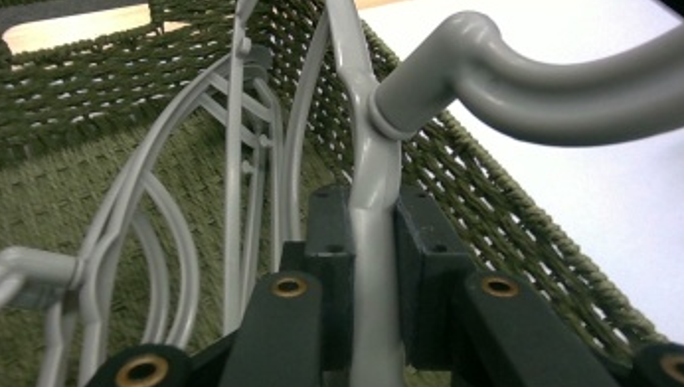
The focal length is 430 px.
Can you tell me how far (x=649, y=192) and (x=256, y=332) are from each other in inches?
17.63

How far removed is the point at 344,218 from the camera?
9.4 cm

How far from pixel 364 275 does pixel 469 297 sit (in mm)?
26

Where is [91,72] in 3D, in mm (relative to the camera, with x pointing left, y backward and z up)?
(159, -267, 77)

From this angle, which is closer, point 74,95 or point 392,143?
point 392,143

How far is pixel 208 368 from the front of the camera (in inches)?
2.57

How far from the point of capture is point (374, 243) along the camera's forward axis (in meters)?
0.094

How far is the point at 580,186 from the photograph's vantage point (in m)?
0.380

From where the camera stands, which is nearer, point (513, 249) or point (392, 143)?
point (392, 143)

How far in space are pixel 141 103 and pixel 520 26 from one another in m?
0.430

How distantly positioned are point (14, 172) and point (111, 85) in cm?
8.1

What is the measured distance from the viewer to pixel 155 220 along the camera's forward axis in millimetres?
270

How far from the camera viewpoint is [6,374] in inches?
8.27

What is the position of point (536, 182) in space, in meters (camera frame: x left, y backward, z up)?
(-0.166, -0.368, 0.009)

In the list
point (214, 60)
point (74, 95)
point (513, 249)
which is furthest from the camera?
point (214, 60)

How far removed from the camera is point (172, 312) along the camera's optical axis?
24.1 cm

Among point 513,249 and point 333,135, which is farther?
point 333,135

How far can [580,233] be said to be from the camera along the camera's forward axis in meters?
0.349

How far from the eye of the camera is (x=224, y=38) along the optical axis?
0.308m

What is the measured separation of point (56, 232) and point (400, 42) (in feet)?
1.117

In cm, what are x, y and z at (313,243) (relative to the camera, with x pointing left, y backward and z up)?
(0.6, -8.3, -1.0)

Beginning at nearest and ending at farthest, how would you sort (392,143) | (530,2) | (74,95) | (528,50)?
(392,143) → (74,95) → (528,50) → (530,2)

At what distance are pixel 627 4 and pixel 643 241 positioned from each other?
418 mm
